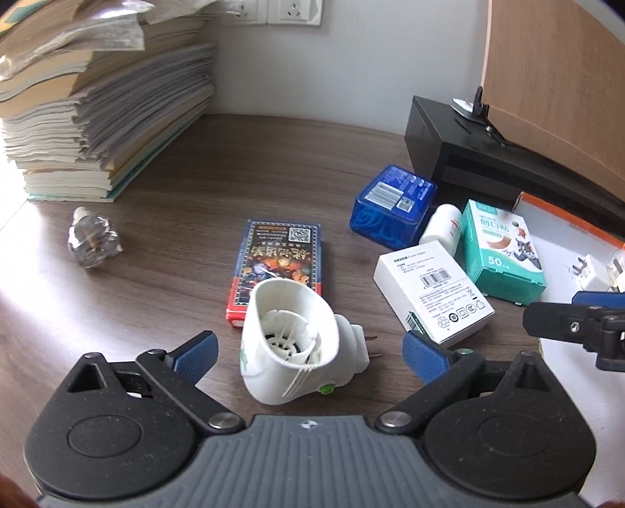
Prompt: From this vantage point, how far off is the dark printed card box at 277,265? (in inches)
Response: 7.8 in

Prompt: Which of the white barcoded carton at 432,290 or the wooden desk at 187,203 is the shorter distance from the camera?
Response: the white barcoded carton

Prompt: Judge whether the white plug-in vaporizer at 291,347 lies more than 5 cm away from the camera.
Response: yes

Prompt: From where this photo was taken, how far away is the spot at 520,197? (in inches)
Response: 10.1 in

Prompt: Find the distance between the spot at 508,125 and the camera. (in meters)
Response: 0.258 m

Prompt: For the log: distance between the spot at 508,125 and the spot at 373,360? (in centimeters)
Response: 31.1 cm

